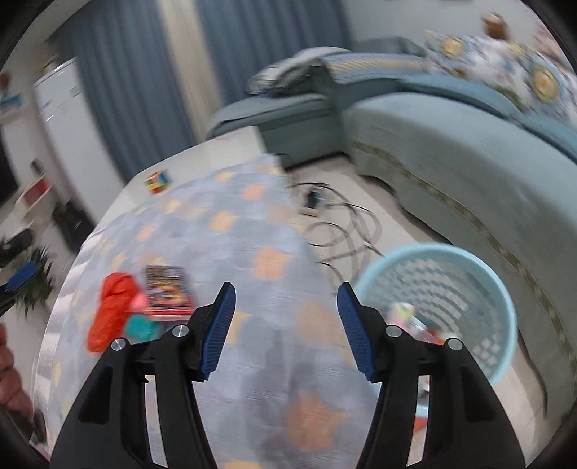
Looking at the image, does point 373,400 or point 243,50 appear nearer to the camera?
point 373,400

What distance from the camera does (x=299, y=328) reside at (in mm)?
207

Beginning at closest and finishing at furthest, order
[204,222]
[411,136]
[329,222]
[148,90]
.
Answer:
[204,222] < [411,136] < [329,222] < [148,90]

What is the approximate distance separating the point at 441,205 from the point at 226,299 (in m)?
0.746

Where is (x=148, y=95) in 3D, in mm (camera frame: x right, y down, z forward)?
(-1324, -1329, 1492)

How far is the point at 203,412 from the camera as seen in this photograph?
0.497 feet

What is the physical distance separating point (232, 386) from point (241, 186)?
1.261ft

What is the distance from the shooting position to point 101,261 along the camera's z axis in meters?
0.395

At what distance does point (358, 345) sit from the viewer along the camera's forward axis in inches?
3.14

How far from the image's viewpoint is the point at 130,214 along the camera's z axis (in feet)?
1.753

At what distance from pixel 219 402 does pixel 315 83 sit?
1482mm

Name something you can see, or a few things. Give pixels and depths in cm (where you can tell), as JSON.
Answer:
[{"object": "printed snack packet", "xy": [168, 289], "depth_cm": 24.7}, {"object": "light blue mesh basket", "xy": [469, 267]}]

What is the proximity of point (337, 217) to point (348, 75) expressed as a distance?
2.313 ft

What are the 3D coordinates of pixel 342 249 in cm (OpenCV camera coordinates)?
(20.2, 5.5, 81.1)

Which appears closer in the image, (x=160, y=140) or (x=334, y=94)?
(x=334, y=94)

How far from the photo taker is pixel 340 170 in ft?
4.018

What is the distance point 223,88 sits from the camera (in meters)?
1.722

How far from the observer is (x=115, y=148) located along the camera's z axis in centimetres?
166.3
